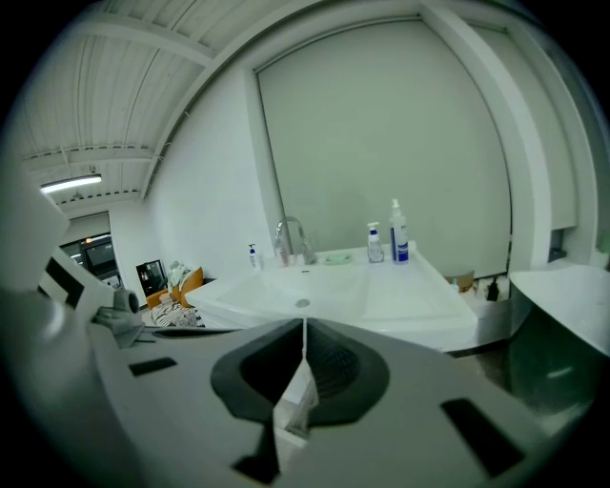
depth of point (285, 233)
Report lengths in inches. Leave out the unit.
Answer: 40
Which object lies further away from the lens, point (283, 232) or point (358, 198)?
Answer: point (283, 232)
Tell me how far into the scene point (339, 195) sits, measured from the camera. Report lengths in inches. Leave out the unit.
Answer: 32
What's the camera's distance to point (304, 287)? Report lengths in inches. Leave out the unit.
Answer: 26
whats closer to the camera point (319, 113) or point (438, 280)
Answer: point (438, 280)
